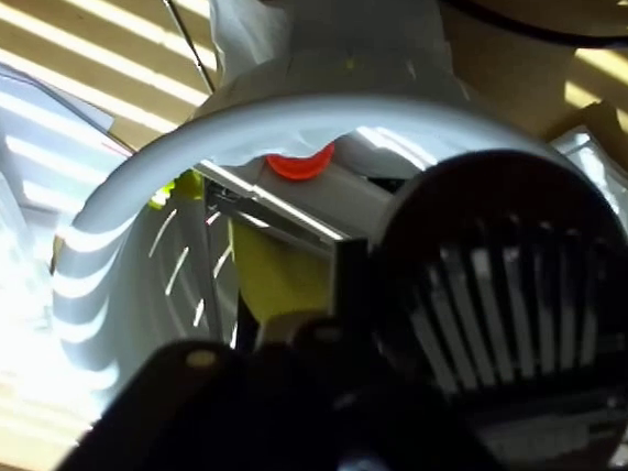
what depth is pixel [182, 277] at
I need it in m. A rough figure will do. 0.46 meters
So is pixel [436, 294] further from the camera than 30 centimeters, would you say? no
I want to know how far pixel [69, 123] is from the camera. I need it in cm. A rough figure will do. 49 centimeters
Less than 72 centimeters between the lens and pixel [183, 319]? yes
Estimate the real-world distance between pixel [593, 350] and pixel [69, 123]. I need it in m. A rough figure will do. 0.40 meters
